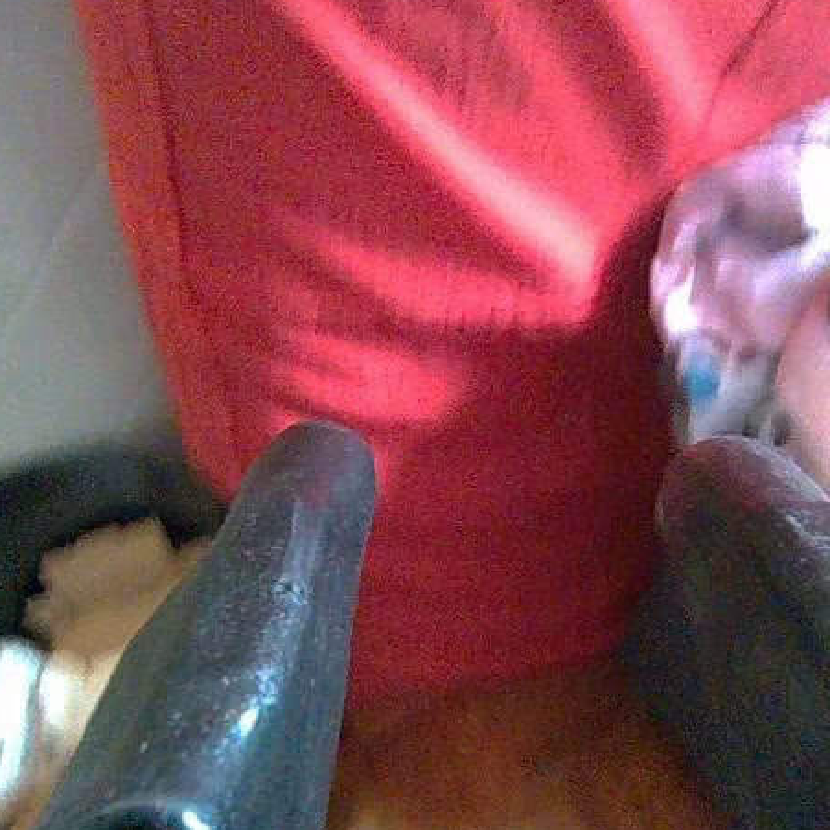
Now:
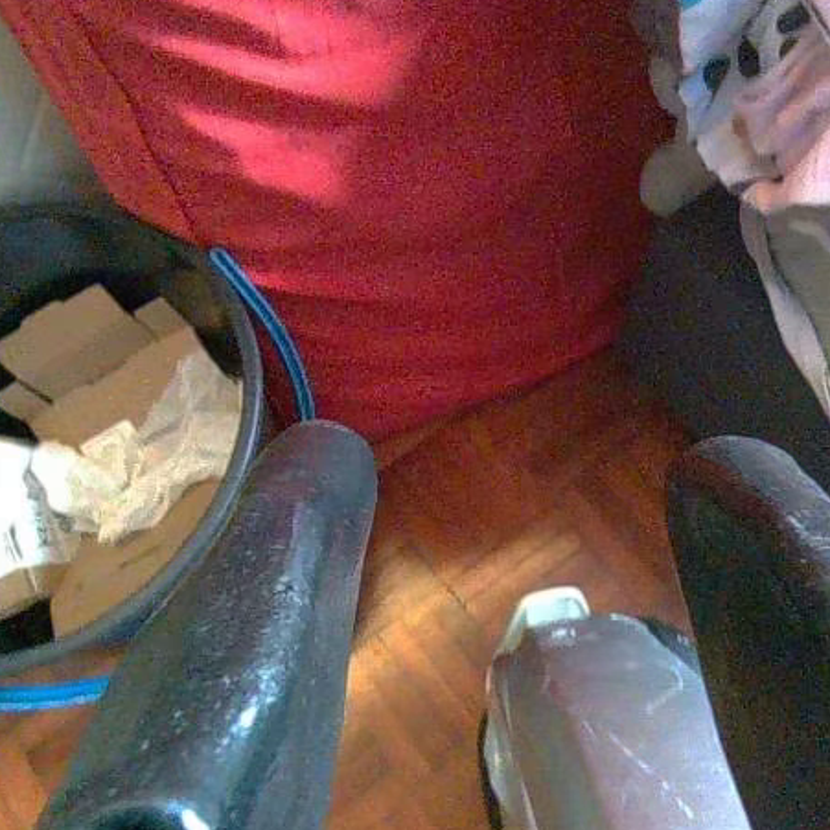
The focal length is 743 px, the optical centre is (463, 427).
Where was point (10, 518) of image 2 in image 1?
[1, 734]
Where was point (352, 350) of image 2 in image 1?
[366, 620]
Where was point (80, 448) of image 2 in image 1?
[91, 662]
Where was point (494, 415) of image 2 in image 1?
[490, 698]
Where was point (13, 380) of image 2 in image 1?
[52, 590]
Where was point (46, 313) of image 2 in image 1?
[102, 533]
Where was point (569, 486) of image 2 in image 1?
[555, 789]
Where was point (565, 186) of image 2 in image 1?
[585, 505]
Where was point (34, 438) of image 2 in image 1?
[50, 650]
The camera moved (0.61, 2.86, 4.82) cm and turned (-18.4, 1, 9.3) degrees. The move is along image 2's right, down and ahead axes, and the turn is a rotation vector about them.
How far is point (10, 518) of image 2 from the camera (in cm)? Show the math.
Same point in image 1: (1, 734)
Lens distortion: small
Without the rotation = (1, 734) rotated by (18.4, -1, -9.3) degrees = (57, 546)
Disparity in x = 57 - 10 = 47 px
Pixels from centre = 57 - 463 = -406 px
Depth = (focal length · move right - pixels from centre · move ahead) / disparity = (743 · 0.61 - (-406) · 4.82) / 47 = (453.23 - (-1956.92)) / 47 = 2410.15 / 47 = 51.3 cm
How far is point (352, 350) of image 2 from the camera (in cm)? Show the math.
Same point in image 1: (366, 620)
Lens distortion: small
Without the rotation = (366, 620) rotated by (18.4, -1, -9.3) degrees = (369, 392)
Disparity in y = 392 - 350 = 42 px
Pixels from centre = 392 - 427 = -35 px
Depth = (focal length · move down - pixels from centre · move ahead) / disparity = (743 · 2.86 - (-35) · 4.82) / 42 = (2124.98 - (-168.7)) / 42 = 2293.68 / 42 = 54.6 cm
